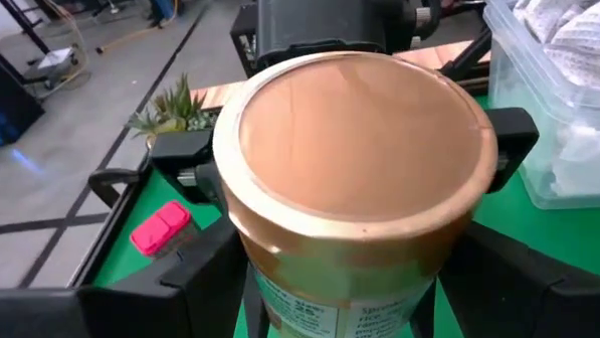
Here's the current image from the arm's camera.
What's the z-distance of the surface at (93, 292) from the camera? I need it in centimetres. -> 3.9 cm.
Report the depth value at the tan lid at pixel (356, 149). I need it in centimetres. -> Depth: 6.9 cm.
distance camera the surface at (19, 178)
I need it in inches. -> Close to 98.1 in.
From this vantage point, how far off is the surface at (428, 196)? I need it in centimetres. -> I'd say 6.0 cm.
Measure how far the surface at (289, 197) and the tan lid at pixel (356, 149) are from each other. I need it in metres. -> Around 0.018 m, point to point.
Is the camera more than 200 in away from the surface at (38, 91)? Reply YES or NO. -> NO
